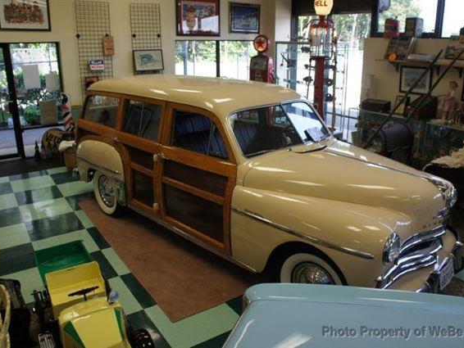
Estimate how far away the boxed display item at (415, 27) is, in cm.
651.2
